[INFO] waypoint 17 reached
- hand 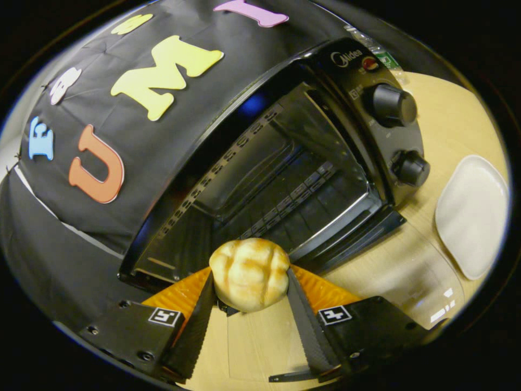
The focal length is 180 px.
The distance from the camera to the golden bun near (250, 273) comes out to 4.4 inches.
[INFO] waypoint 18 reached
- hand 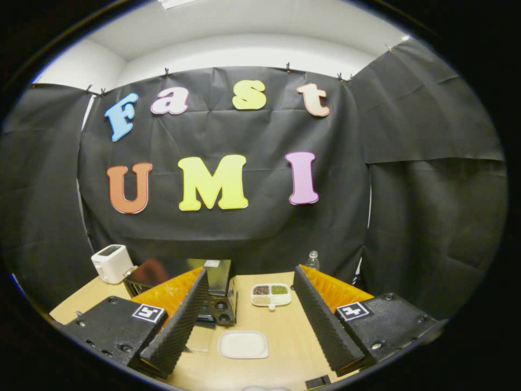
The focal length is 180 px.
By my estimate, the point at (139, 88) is 27.5 inches from the camera.
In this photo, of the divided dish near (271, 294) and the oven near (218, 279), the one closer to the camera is the oven.
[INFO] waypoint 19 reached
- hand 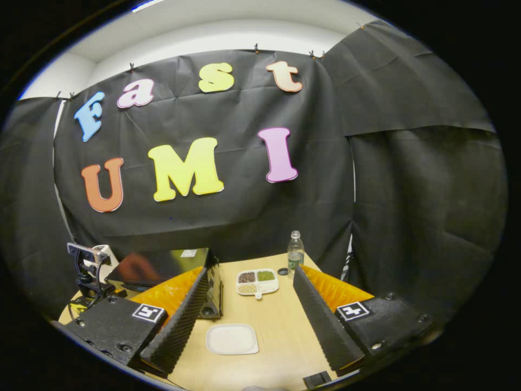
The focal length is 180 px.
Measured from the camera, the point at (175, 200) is 30.1 inches away.
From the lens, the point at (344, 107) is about 31.2 inches away.
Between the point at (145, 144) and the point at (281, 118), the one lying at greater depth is the point at (281, 118).
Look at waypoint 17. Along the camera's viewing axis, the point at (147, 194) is 21.2 inches out.
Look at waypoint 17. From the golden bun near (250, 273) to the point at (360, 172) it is 5.4 inches.
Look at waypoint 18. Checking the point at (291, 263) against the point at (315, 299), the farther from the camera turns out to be the point at (291, 263).
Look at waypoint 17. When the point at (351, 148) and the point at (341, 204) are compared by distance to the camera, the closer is the point at (351, 148).
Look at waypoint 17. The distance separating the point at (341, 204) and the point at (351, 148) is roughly 3.4 inches.
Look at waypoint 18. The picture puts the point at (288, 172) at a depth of 34.9 inches.
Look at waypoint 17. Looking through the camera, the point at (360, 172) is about 5.6 inches away.
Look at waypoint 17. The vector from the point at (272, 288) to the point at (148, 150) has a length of 22.9 inches.
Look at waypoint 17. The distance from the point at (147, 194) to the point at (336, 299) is 25.8 inches.
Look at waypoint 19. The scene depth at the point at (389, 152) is 23.7 inches.
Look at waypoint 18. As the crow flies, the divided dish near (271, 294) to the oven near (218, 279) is 10.7 inches.
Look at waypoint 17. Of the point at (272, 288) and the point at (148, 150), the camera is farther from the point at (148, 150).
